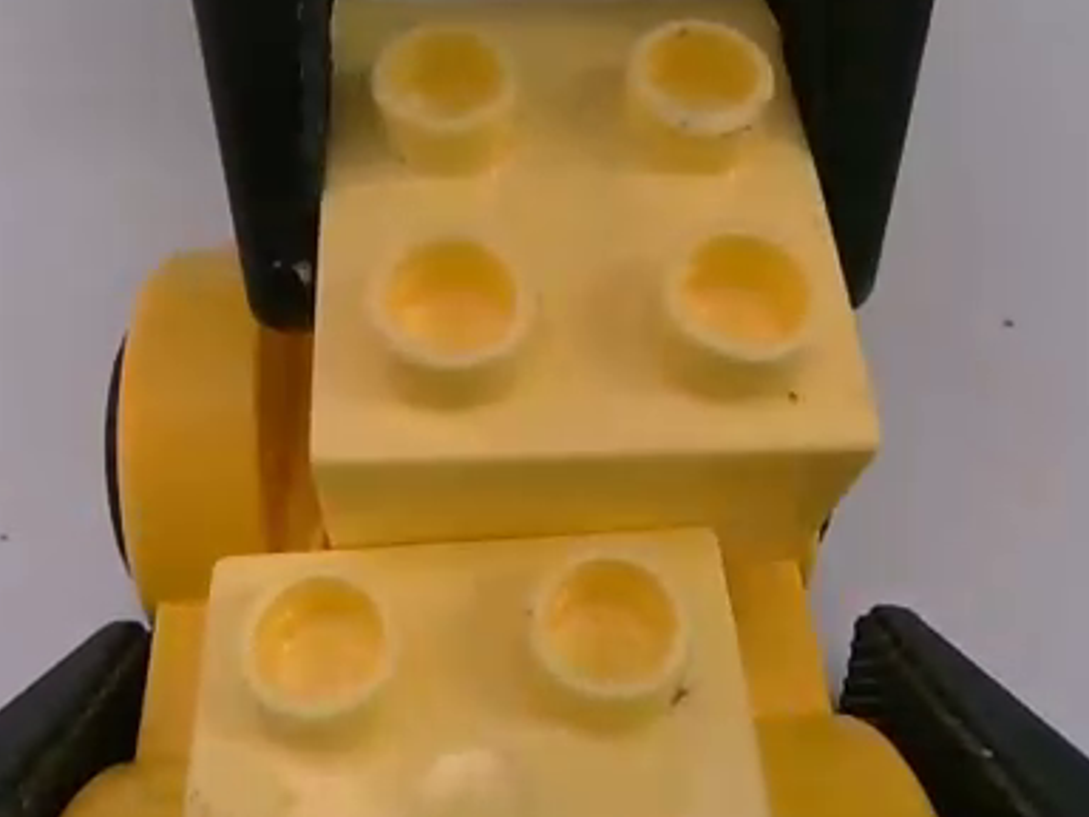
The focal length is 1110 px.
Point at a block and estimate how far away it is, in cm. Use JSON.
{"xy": [466, 744], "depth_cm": 5.9}
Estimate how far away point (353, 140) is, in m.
0.07
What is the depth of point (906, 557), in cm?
11.0
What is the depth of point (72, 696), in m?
0.07
